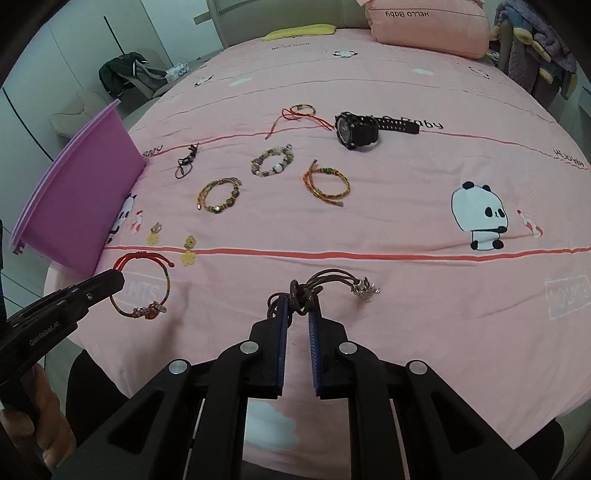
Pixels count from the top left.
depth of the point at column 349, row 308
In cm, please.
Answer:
18 cm
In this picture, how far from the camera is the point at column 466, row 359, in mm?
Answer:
138 mm
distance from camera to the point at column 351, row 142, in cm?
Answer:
28 cm
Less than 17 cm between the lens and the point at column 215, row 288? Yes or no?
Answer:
no
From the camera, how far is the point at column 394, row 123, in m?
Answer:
0.30 m
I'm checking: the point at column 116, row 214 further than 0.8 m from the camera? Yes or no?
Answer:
no
